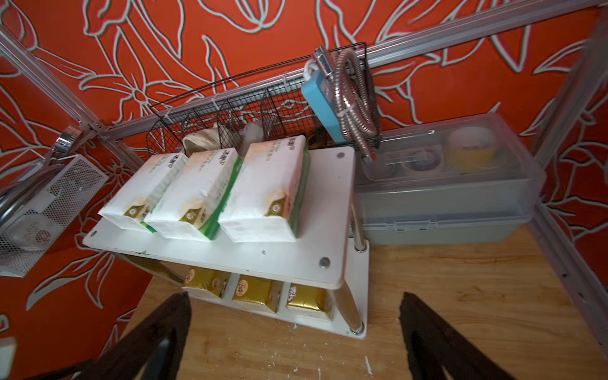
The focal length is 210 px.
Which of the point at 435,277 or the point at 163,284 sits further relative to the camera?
the point at 163,284

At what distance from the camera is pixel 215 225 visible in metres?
0.303

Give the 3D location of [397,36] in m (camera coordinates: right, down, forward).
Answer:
(0.195, -0.269, 0.412)

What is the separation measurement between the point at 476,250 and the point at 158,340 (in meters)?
0.646

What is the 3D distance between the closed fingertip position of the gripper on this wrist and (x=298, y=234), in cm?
16.6

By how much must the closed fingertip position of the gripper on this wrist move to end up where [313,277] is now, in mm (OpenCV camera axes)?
(17, 40, 129)

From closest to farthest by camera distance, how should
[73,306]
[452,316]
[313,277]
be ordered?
[313,277] → [452,316] → [73,306]

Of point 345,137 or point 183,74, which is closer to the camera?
point 345,137

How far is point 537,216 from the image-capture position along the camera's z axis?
1.674ft

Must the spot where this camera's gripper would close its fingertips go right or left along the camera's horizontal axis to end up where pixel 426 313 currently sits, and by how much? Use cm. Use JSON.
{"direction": "right", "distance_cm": 4.8}

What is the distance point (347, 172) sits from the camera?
301 millimetres

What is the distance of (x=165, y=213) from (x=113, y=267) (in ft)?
2.085

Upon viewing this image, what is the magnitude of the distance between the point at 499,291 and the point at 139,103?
985 millimetres

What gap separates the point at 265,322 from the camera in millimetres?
553

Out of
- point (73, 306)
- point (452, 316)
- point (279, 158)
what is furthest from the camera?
point (73, 306)

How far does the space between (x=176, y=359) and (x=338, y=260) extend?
0.169 metres

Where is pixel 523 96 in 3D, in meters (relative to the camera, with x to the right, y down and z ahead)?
(0.486, -0.177, 0.457)

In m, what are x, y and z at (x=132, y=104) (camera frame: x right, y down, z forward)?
(-0.476, -0.217, 0.612)

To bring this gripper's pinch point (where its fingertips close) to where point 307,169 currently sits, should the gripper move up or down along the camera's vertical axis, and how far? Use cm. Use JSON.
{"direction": "up", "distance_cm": 7.3}

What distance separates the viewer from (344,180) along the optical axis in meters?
0.293

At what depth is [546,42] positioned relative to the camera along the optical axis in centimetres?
38.9

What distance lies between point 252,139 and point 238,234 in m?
0.327

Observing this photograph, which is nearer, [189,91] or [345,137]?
[345,137]

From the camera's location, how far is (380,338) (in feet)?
1.501

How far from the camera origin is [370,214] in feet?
1.631

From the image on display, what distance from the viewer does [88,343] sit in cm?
62.6

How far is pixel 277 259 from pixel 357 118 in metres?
0.231
